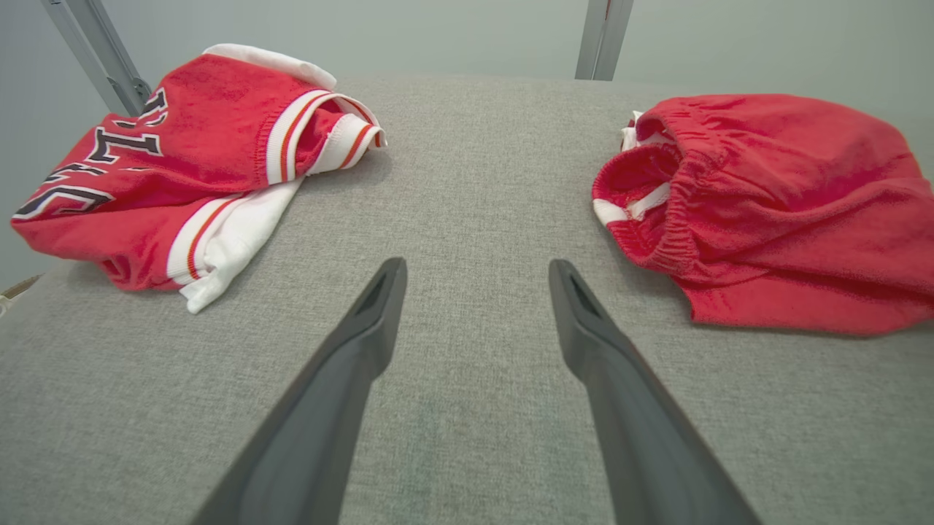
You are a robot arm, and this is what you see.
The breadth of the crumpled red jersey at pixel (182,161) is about 16.6 centimetres.
